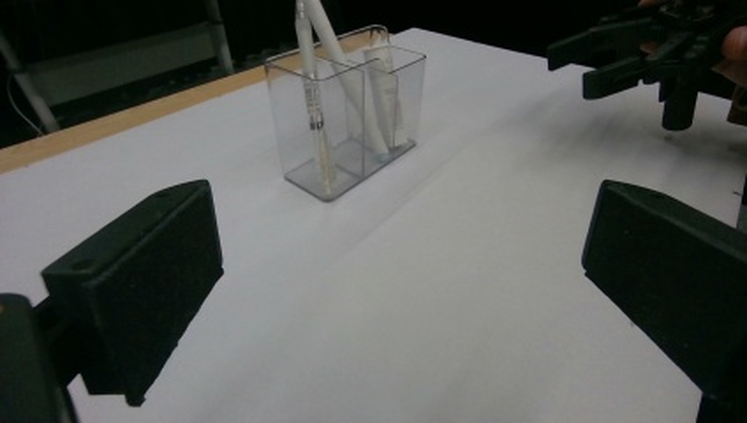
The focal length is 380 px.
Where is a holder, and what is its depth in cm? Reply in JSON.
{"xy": [346, 111], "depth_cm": 27.7}
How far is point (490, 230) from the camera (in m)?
0.286
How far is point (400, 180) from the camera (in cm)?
33.6
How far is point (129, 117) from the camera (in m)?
0.464
